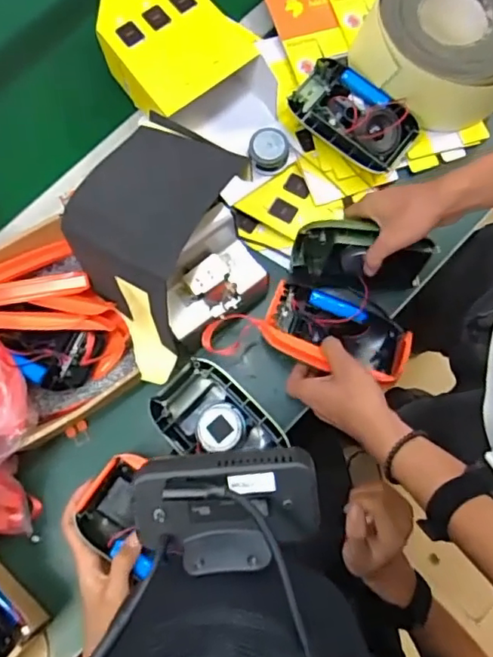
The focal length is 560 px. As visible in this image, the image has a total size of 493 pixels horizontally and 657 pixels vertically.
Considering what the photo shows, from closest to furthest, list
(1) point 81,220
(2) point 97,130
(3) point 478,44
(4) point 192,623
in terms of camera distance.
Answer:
(4) point 192,623
(1) point 81,220
(3) point 478,44
(2) point 97,130

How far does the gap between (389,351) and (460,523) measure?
0.23m

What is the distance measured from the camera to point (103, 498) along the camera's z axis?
0.62 metres

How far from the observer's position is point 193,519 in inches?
12.66

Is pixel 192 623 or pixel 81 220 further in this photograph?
pixel 81 220

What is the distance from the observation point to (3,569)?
24.40 inches

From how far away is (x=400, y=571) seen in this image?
25.76 inches

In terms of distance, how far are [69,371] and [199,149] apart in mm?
284

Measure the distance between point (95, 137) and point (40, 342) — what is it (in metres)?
0.28

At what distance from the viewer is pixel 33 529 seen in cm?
63.6

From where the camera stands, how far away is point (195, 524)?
324mm

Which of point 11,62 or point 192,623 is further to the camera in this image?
point 11,62

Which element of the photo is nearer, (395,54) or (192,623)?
(192,623)

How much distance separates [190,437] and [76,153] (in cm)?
39.8

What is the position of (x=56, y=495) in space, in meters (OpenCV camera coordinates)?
(-0.221, 0.192, 0.671)

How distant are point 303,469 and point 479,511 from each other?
0.732 ft

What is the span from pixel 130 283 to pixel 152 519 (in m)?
0.27

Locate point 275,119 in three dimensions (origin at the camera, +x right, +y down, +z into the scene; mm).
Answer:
(37, -270, 703)

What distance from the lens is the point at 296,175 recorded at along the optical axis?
27.69 inches

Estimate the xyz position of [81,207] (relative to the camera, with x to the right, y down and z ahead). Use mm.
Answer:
(-168, -123, 563)

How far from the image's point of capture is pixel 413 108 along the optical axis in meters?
0.67

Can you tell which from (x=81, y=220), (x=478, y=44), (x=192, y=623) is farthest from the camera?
(x=478, y=44)

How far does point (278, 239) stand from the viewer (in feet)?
2.29
